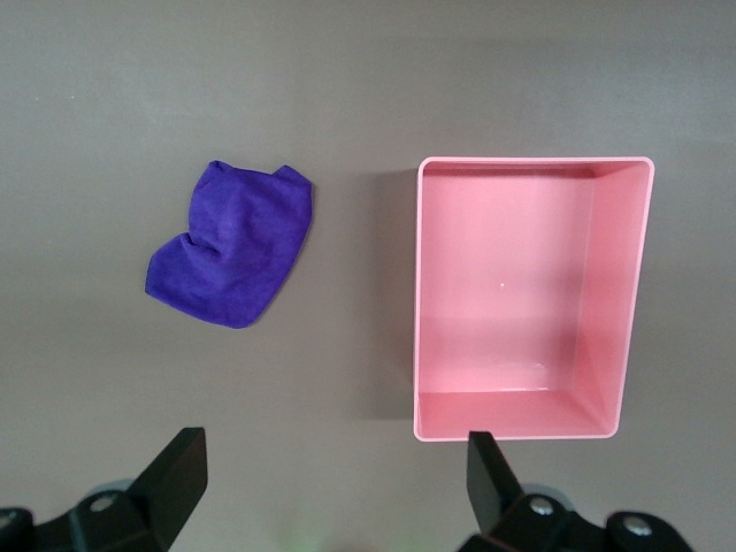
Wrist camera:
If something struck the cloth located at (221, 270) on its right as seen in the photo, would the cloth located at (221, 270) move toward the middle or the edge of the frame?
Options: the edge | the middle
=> the edge
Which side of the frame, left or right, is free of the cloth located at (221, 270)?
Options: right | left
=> right
